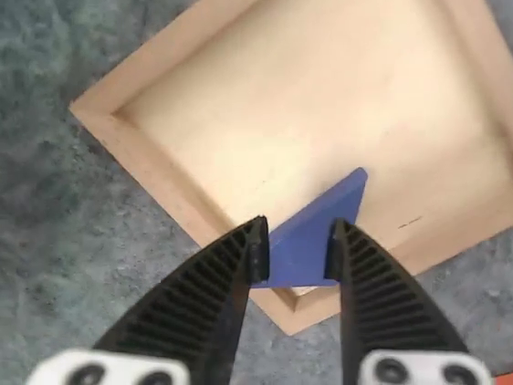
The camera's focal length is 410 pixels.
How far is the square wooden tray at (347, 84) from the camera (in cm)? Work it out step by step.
Real size ≈ 12.8 cm
Edges: (158, 202), (499, 31)
Size in pixels = √((499 - 158)² + (202 - 31)²) = 381 px
Depth = focal length · real size / size in pixels = 410 · 12.8 / 381 = 13.8 cm
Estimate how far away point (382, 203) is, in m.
0.16
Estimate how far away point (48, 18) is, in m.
0.13
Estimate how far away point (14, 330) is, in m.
0.18
